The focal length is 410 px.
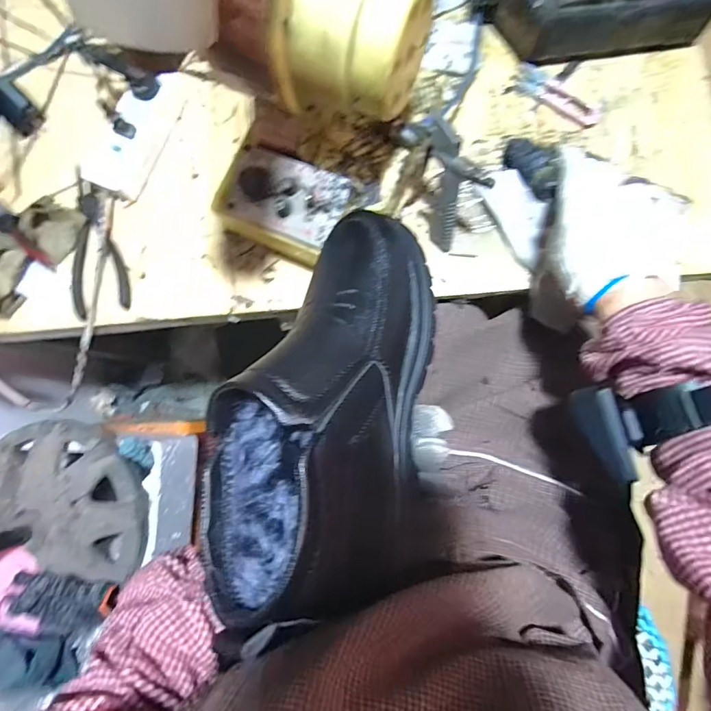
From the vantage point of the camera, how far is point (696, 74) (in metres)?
0.423

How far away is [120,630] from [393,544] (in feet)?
0.645

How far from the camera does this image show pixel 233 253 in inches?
18.18

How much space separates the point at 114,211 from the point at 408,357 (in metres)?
0.410

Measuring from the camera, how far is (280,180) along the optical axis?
14.83 inches

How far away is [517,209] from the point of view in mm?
425

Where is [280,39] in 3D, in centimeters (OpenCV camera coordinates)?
(-5.0, -21.1, 27.4)

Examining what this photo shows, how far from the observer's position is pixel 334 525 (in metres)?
0.206

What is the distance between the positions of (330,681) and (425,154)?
1.288ft

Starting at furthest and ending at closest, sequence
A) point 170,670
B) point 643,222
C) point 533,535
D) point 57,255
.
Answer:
point 57,255 > point 533,535 > point 643,222 > point 170,670

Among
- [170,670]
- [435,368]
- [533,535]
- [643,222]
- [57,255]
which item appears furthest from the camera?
[57,255]

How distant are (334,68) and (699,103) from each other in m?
0.399

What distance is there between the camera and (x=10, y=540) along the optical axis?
0.534 m

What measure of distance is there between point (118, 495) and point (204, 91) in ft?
1.787

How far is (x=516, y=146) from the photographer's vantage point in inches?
16.44

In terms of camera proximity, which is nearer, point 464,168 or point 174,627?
point 174,627

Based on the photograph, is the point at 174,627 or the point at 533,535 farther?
the point at 533,535

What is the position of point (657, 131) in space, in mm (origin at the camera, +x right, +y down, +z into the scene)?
(316, -234, 429)

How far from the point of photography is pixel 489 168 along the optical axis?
441mm

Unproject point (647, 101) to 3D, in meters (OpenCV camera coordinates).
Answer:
(0.305, -0.265, 0.428)

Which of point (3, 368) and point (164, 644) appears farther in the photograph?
point (3, 368)

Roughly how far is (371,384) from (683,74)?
487mm

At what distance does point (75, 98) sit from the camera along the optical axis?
544 mm
